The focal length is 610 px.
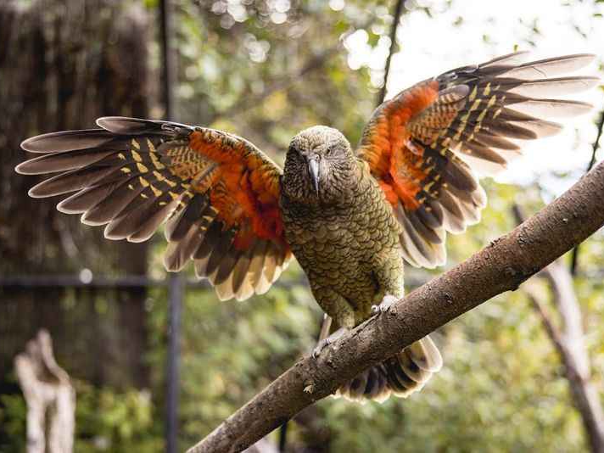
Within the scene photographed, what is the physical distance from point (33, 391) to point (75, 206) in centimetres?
193

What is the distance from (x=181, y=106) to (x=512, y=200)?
10.5 feet

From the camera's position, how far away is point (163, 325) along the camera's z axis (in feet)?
18.0

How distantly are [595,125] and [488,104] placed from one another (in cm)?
83

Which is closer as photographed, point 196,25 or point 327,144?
point 327,144

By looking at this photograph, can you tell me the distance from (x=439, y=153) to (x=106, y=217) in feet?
5.27

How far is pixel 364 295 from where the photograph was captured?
115 inches

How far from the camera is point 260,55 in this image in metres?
6.32

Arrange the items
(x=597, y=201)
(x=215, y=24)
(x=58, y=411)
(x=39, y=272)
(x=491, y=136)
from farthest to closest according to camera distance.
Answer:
(x=215, y=24)
(x=39, y=272)
(x=58, y=411)
(x=491, y=136)
(x=597, y=201)

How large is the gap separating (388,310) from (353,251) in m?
0.71

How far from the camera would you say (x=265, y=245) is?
3139mm

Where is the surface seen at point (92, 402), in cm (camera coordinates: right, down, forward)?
(-182, 154, 532)

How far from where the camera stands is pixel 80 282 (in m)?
4.87

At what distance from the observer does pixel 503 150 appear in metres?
2.95

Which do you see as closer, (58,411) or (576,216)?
(576,216)

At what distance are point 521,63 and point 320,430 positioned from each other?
4.78 meters

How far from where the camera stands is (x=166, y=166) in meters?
2.81

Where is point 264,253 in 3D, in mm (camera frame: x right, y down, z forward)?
(-196, 139, 3158)

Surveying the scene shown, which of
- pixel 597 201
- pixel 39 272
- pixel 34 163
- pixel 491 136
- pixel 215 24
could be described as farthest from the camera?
pixel 215 24

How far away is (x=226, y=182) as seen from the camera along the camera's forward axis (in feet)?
9.33

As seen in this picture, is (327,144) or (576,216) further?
(327,144)

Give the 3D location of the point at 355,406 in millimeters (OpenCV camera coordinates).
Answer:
(475, 1589, 5367)

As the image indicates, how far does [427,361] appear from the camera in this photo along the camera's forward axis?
2.96 m
